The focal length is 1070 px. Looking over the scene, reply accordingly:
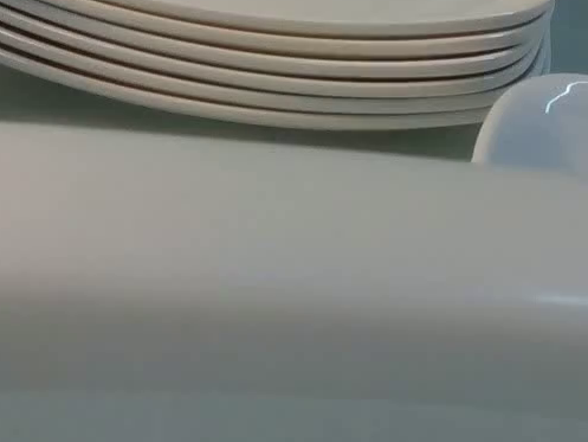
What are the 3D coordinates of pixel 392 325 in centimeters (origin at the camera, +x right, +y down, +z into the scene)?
(1.2, 1.2, 12.5)

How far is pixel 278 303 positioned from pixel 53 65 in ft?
0.917

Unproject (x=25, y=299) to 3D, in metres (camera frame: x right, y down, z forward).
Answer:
(-0.030, 0.009, 0.126)

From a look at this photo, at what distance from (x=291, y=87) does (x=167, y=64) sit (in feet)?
0.140

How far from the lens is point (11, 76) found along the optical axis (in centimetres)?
42.1

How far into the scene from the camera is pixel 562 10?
51.3 centimetres

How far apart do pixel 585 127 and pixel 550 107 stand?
0.012m

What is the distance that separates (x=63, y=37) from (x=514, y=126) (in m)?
0.167

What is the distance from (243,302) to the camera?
0.125 m

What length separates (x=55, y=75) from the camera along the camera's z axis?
385 millimetres

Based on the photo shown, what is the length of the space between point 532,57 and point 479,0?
29 mm

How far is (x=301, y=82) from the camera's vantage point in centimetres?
36.8

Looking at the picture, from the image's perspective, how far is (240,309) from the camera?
126 mm

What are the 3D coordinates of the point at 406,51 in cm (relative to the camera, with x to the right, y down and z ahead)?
(3.8, -5.7, 36.0)

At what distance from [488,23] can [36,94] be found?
17.3 centimetres

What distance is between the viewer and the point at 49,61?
0.384m

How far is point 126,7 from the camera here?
0.365 meters

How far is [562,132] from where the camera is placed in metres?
0.298
